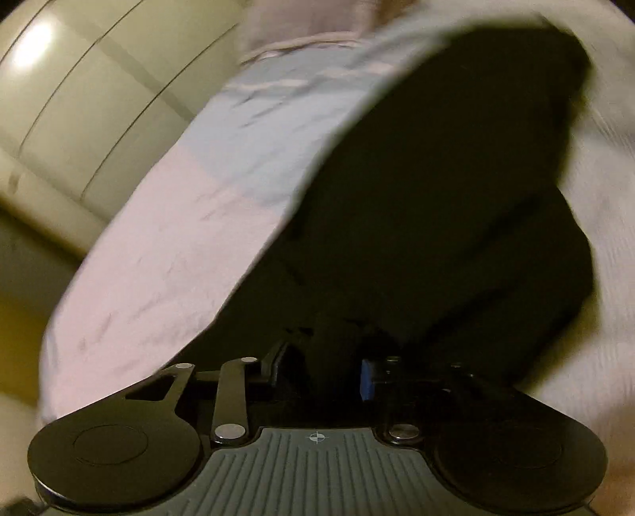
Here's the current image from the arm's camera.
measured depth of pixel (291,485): 4cm
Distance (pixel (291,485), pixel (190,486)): 2cm
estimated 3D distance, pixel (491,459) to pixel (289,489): 4cm
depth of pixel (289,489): 4cm
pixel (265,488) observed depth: 4cm
